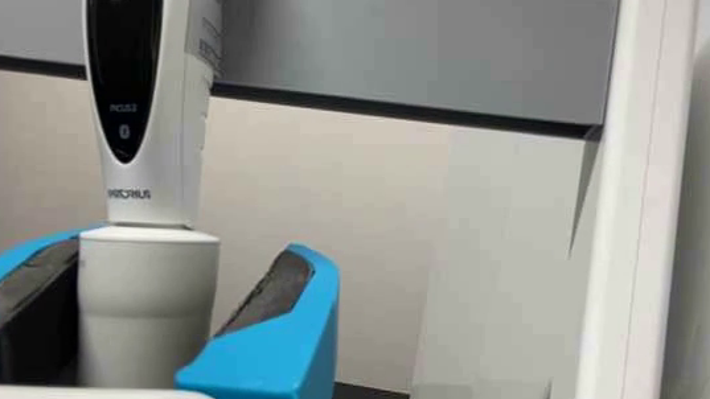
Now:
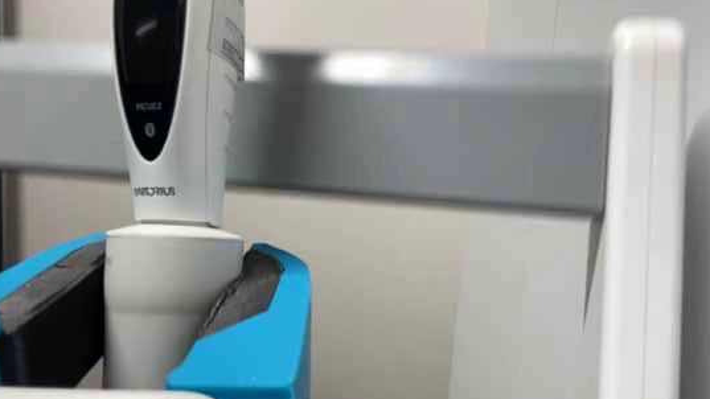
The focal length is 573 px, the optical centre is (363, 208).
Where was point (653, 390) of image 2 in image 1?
[643, 312]
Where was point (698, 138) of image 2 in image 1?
[703, 63]
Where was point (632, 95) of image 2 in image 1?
[642, 1]
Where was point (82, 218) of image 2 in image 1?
[47, 168]
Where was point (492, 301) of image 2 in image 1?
[467, 257]
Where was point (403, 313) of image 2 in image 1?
[375, 281]
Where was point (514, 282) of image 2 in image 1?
[492, 235]
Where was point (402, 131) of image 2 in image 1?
[391, 34]
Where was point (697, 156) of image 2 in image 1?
[700, 83]
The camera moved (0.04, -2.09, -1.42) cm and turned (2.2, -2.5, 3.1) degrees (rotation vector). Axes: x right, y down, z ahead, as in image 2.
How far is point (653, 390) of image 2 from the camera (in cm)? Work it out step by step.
Same point in image 1: (643, 312)
Lens distortion: small
With the camera's turn undone = (643, 312) rotated by (-2.2, 2.5, -3.1) degrees = (683, 321)
Shift in y = 321 − 390 = -69 px
Pixels from centre = 321 − 208 = 113 px
Depth = (focal length × move down − pixels from centre × move ahead) / shift = (573 × (-2.09) − 113 × (-1.42)) / (-69) = (-1197.57 − (-160.46)) / (-69) = -1037.11 / (-69) = 15.0 cm
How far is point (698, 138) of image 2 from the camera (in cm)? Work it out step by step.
Same point in image 1: (703, 63)
Lens distortion: small
With the camera's turn undone = (703, 63) rotated by (-2.2, 2.5, -3.1) degrees = (726, 64)
Shift in y = 64 − 138 = -74 px
Pixels from centre = 64 − 208 = -144 px
Depth = (focal length × move down − pixels from centre × move ahead) / shift = (573 × (-2.09) − (-144) × (-1.42)) / (-74) = (-1197.57 − 204.48) / (-74) = -1402.05 / (-74) = 18.9 cm
